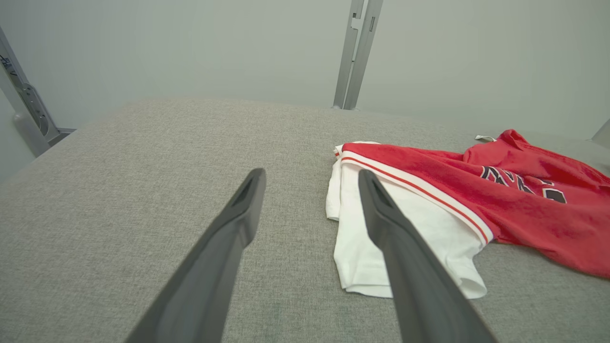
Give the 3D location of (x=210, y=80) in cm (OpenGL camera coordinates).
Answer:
(-28.4, 25.6, -70.7)

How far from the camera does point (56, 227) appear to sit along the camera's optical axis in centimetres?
19.2

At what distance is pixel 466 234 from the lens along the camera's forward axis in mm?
196

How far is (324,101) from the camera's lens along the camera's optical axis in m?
0.752

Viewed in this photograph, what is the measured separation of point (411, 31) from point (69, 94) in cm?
106.7

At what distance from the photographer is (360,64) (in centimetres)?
68.3

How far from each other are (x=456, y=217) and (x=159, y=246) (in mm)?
252

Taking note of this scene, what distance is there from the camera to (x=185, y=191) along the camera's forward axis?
23.3 centimetres

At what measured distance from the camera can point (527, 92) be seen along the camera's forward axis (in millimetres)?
723

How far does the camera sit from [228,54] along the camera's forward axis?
0.662 meters

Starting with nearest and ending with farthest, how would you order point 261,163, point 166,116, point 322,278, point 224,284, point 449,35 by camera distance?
1. point 224,284
2. point 322,278
3. point 261,163
4. point 166,116
5. point 449,35

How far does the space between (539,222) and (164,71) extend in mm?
867

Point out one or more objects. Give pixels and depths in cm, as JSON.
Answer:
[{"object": "white sleeve", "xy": [361, 245], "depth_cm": 19.5}]

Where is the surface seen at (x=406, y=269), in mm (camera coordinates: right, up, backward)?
(28, -29, -63)

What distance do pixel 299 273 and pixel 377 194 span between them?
123 mm

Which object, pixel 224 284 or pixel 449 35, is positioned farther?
pixel 449 35

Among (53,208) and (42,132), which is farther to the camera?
(42,132)

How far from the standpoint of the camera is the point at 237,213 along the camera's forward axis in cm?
7.9
